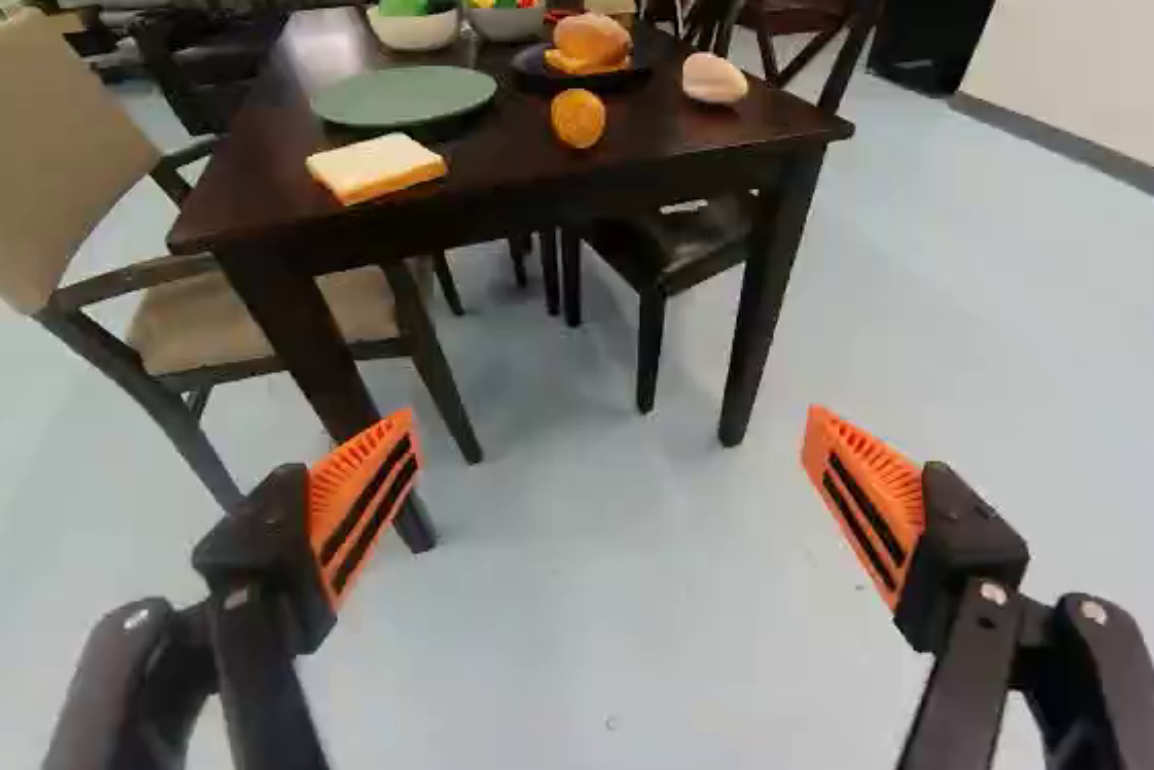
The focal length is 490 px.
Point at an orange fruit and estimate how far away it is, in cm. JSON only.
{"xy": [577, 110], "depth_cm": 57.2}
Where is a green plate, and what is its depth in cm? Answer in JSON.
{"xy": [424, 93], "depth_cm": 70.7}
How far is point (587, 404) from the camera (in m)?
1.197
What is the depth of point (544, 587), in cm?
89.3
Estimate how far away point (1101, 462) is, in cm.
111.0
